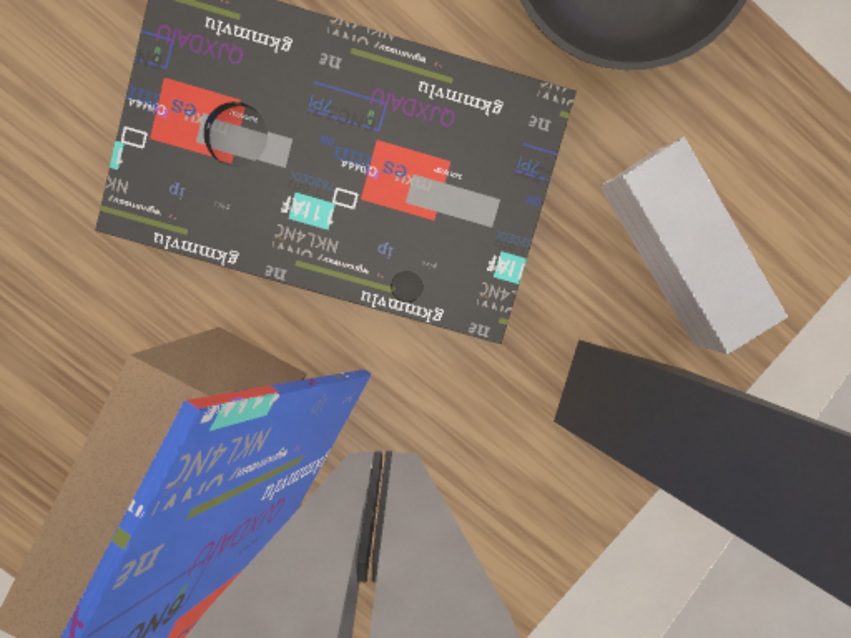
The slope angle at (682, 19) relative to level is 43 deg.
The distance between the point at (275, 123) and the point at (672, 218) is 17.4 cm.
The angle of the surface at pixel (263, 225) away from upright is 90 deg.
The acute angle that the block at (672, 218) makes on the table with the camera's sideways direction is 57 deg.
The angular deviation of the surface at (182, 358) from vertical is 0 deg.
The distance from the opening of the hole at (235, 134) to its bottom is 0.8 cm.
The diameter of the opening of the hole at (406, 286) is 1.4 cm.
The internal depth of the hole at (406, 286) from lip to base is 1.1 cm.
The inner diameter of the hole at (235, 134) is 2.8 cm.
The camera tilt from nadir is 5 deg.
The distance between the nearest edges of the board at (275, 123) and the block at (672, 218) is 2.6 cm.
